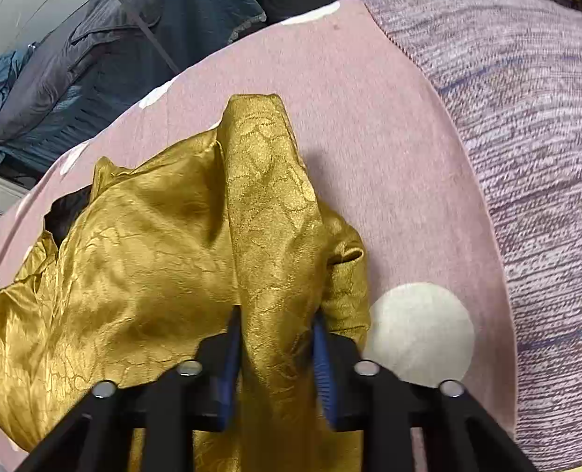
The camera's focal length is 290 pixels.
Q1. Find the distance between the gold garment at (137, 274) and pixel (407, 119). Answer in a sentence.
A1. They're about 0.194m apart.

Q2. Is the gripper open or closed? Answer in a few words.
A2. Partly open, around some fabric

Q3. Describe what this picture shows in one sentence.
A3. A black two-fingered gripper is at a fold of shiny gold fabric lying on a pink cover with white dots, with a striped purple-grey textile to the right and dark fabric at the upper left.

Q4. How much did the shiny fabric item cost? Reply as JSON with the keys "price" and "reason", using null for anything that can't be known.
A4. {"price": null, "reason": "The photo doesn't show what the item cost."}

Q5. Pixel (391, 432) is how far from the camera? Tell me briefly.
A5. 0.054m from the camera.

